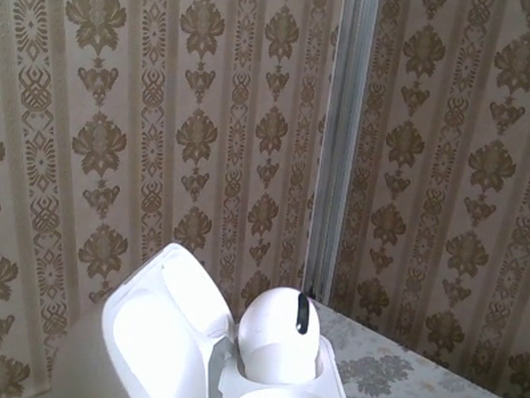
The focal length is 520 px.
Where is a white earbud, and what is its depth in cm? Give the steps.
Pixel: (280, 324)
Edge pixels: (239, 336), (318, 336)
Span in pixels = 318 - 239 = 79 px
True span ≈ 1.4 cm
Depth = focal length × true span / span in pixels = 520 × 1.4 / 79 = 9.2 cm
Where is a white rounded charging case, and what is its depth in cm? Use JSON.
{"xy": [152, 393], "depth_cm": 5.8}
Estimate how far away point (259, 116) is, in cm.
75.9
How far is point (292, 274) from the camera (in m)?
0.964
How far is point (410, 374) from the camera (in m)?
0.756
